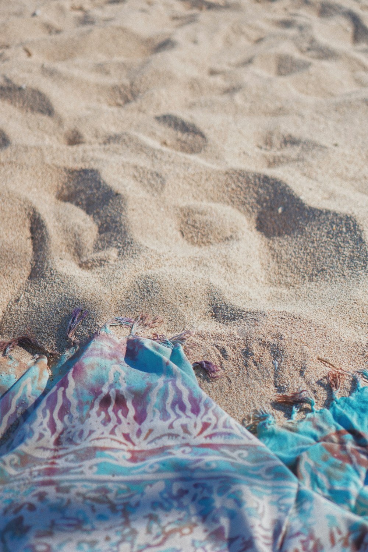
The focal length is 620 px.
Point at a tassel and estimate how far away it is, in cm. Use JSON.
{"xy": [137, 323], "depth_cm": 79.6}
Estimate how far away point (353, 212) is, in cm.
90.3
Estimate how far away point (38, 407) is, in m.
0.692
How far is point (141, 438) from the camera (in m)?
0.675
